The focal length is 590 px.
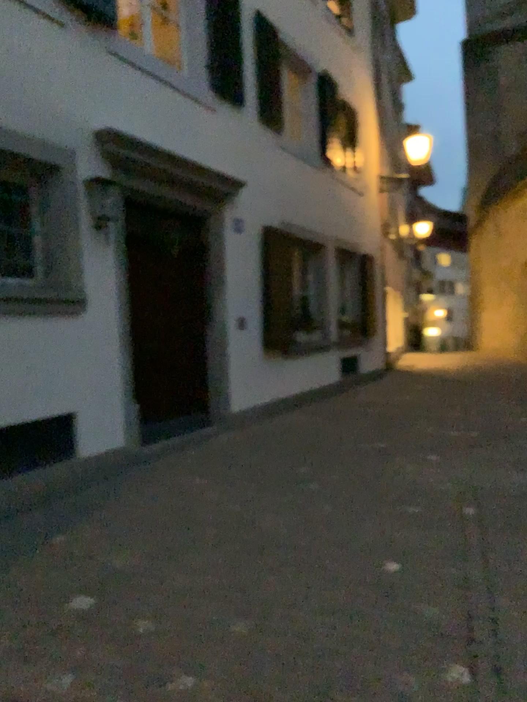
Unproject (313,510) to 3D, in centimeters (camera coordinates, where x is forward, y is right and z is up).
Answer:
(396, 34, -111)

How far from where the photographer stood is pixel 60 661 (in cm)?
233

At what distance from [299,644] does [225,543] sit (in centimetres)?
106

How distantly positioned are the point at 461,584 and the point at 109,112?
4.16 metres

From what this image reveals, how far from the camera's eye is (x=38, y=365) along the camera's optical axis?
14.0 ft

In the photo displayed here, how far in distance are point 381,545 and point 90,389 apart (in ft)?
8.24

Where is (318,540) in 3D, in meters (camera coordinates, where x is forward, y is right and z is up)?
(3.45, 0.33, -1.14)

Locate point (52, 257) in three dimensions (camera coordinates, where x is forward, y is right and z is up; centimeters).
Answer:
(443, -157, 64)

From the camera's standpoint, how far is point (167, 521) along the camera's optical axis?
3.76 m

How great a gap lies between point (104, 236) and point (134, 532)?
2344 mm

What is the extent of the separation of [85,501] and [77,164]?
8.24ft

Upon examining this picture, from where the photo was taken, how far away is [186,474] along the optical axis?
478 centimetres

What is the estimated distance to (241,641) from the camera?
2.43m

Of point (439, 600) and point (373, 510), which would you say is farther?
point (373, 510)

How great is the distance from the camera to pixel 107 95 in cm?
473

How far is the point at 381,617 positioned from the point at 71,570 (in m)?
1.61

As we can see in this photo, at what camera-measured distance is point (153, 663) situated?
7.54 feet

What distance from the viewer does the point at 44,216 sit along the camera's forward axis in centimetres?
441

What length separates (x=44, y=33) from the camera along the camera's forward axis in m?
4.20
